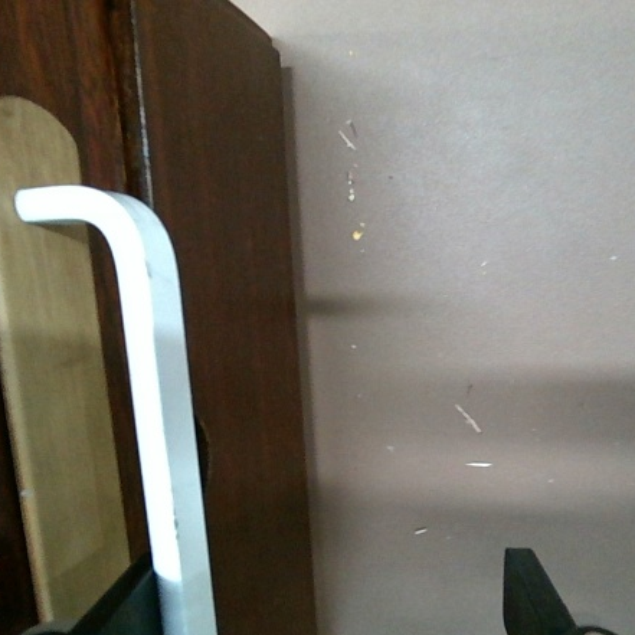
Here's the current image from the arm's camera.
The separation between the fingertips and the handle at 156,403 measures seven centimetres.
